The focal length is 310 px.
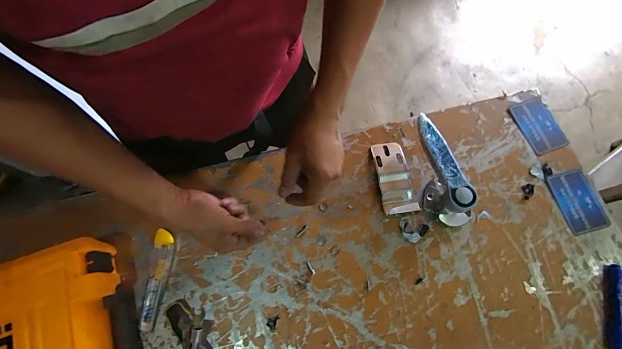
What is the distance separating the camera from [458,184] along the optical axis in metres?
0.511

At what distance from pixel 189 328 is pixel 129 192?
223 millimetres

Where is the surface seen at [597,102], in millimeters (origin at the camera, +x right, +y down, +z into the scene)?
(1415, -355, 1554)

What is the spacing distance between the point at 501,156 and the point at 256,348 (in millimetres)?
555

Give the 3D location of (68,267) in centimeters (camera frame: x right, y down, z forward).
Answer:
(-33.4, 12.8, 43.3)

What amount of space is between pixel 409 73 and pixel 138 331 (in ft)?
5.097

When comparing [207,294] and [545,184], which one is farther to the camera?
[545,184]

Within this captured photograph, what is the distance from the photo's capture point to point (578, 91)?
1.580 m

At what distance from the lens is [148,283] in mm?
509

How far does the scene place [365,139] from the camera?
60.9cm

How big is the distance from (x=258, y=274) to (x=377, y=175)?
10.62 inches

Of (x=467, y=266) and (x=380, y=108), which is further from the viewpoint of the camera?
(x=380, y=108)

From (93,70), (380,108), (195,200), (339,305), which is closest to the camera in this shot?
(93,70)

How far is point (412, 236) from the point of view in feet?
1.776

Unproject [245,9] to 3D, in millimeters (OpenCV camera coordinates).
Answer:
(-60, -152, 289)

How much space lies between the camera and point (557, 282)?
1.702 ft

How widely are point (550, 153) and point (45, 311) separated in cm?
86.0

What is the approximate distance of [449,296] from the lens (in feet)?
1.684

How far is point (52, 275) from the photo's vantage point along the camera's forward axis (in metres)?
0.429

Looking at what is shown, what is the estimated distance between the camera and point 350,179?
22.73 inches

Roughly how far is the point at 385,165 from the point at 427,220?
121 millimetres

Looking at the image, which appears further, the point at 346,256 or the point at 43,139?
the point at 346,256

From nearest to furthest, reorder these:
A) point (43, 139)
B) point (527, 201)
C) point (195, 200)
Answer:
point (43, 139), point (195, 200), point (527, 201)
